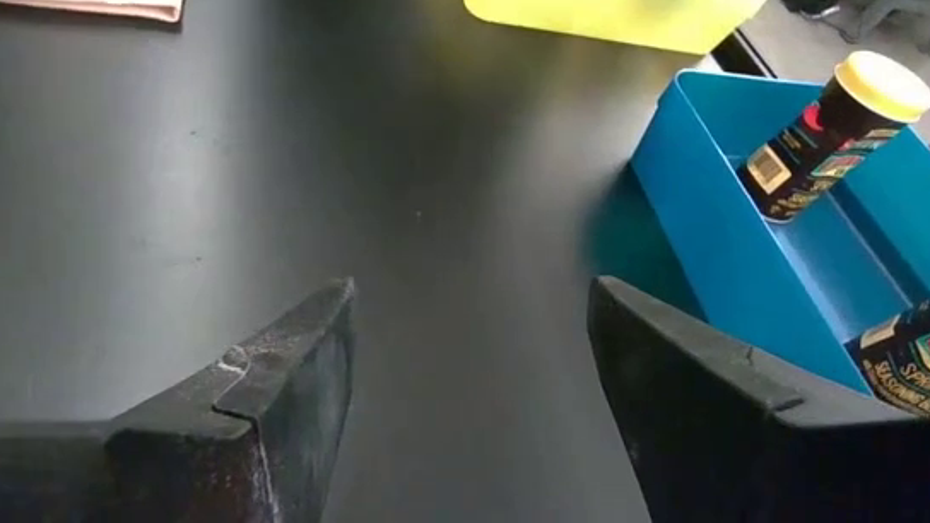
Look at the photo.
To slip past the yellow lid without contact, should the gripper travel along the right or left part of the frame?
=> left
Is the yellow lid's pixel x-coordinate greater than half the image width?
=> yes
